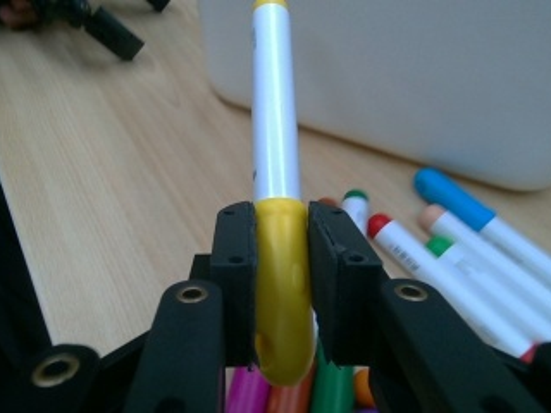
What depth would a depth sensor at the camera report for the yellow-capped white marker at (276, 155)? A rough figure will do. approximately 11 centimetres
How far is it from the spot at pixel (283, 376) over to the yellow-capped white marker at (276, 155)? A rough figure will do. approximately 6 centimetres
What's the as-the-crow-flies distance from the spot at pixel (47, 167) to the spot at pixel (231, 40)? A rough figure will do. approximately 14 centimetres
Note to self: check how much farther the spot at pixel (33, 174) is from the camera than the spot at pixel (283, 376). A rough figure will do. approximately 14 centimetres
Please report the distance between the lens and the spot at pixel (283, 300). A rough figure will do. approximately 9 centimetres
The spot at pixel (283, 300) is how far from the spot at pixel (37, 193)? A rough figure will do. approximately 19 centimetres
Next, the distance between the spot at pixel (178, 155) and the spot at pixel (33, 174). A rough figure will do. approximately 9 centimetres
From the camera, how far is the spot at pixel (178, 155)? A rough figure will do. approximately 24 centimetres
